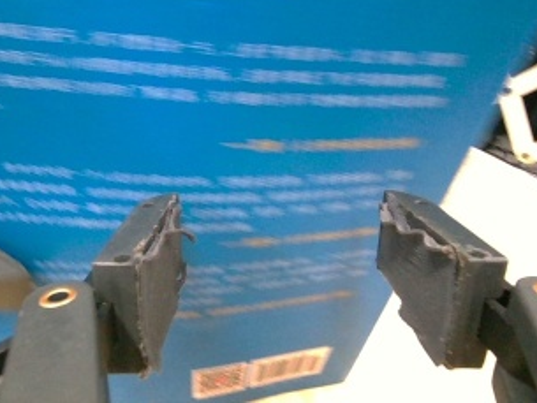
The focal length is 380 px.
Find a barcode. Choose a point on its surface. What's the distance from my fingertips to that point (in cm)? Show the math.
Where the fingertips would meet: pixel (279, 221), depth ≈ 11.2 cm
Barcode: pixel (284, 366), depth ≈ 19.1 cm
Forward = object depth - fingertip depth = 19.1 - 11.2 = 7.9 cm
Right of the fingertips ≈ 0.9 cm
Down from the fingertips ≈ 7.9 cm
Straight-line distance = √(forward² + right² + down²) = √(7.9² + 0.9² + 7.9²) = 11.2 cm
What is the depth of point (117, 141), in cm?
10.8
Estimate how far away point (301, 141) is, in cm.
11.7
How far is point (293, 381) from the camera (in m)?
0.201
